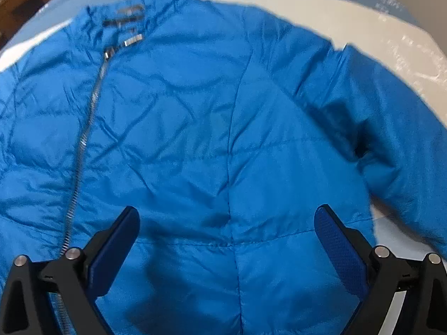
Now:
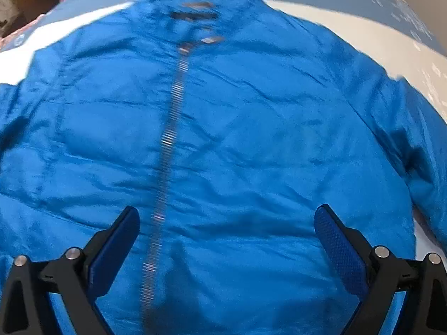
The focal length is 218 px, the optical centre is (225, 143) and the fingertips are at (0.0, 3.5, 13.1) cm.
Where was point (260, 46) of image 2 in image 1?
[178, 37]
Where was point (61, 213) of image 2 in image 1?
[5, 214]
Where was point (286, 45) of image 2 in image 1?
[206, 31]
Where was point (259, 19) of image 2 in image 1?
[181, 12]
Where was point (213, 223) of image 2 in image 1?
[101, 220]
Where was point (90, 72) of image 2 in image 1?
[34, 89]
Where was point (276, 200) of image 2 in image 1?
[170, 197]
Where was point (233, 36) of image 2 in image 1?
[152, 34]
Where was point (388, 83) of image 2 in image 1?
[331, 54]
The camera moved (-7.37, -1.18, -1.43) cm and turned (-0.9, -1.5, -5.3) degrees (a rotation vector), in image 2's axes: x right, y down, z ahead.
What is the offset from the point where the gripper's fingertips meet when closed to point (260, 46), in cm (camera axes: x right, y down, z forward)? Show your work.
In image 1: (178, 37)
Lens distortion: too large to triangulate
Depth ≈ 22.4 cm
Right of the camera ≈ 3.9 cm
Down from the camera ≈ -10.8 cm
From the fingertips = (right, down, depth) - fingertips = (3.9, -10.8, 22.4) - (0.0, 3.5, 13.1) = (3.9, -14.3, 9.3) cm
Is that point where the fingertips would close? no
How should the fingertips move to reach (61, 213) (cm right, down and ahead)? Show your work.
In image 1: (5, 214)
Lens distortion: too large to triangulate
Depth ≈ 13.7 cm
Right of the camera ≈ -13.8 cm
Down from the camera ≈ 6.0 cm
From the fingertips = (right, down, depth) - fingertips = (-13.8, 6.0, 13.7) - (0.0, 3.5, 13.1) = (-13.8, 2.5, 0.6) cm
Is that point where the fingertips would close? no
